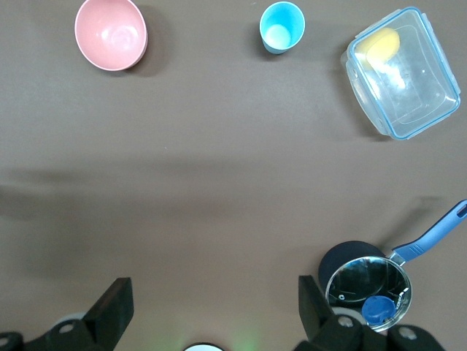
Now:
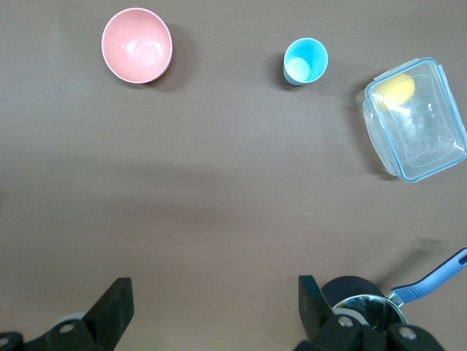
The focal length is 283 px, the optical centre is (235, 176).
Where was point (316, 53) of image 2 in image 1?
[293, 17]
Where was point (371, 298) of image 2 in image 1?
[371, 260]
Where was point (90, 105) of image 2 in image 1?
[75, 99]
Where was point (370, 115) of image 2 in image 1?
[355, 75]
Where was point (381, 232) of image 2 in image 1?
[378, 195]
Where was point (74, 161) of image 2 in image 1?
[67, 156]
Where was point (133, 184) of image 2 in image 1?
[127, 173]
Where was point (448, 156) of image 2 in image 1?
[439, 108]
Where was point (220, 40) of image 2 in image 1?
[195, 16]
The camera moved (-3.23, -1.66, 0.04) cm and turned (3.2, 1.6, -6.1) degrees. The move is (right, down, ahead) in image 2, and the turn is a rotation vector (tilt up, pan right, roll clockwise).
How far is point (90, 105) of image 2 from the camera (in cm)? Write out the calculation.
Match in image 1: (75, 99)
Lens distortion: small
Corrected for the turn = (75, 99) rotated by (-3.2, -1.6, 6.1) degrees = (75, 98)
Shift in x = 75 - 90 = -15 px
Pixels from centre = 75 - 235 = -160 px
Depth = (focal length * move right - pixels from centre * move ahead) / shift = (283 * (-3.23) - (-160) * 0.04) / (-15) = (-914.09 - (-6.4)) / (-15) = -907.69 / (-15) = 60.5 cm
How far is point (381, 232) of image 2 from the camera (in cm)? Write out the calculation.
Match in image 1: (378, 195)
Lens distortion: small
Corrected for the turn = (378, 195) rotated by (-3.2, -1.6, 6.1) degrees = (366, 225)
Shift in x = 366 - 381 = -15 px
Pixels from centre = 366 - 235 = 131 px
Depth = (focal length * move right - pixels from centre * move ahead) / shift = (283 * (-3.23) - 131 * 0.04) / (-15) = (-914.09 - 5.24) / (-15) = -919.33 / (-15) = 61.3 cm
